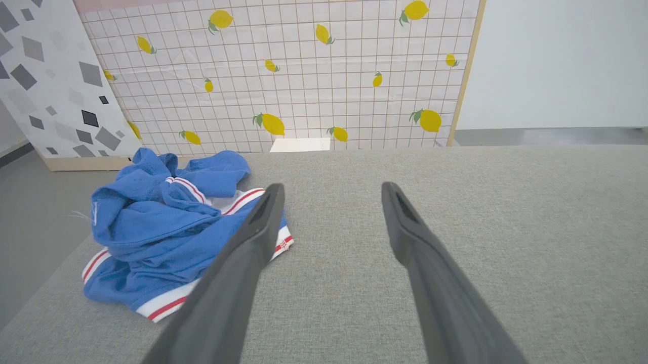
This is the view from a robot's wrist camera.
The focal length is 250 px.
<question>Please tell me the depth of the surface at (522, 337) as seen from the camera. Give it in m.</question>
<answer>0.175m</answer>
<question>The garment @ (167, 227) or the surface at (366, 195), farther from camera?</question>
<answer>The surface at (366, 195)</answer>
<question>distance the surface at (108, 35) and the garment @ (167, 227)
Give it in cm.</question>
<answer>91.5cm</answer>
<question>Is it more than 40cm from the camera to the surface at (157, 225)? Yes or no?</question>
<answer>No</answer>
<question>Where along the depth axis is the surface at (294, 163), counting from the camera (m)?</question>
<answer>0.401m</answer>
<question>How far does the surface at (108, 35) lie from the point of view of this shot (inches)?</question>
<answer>29.5in</answer>
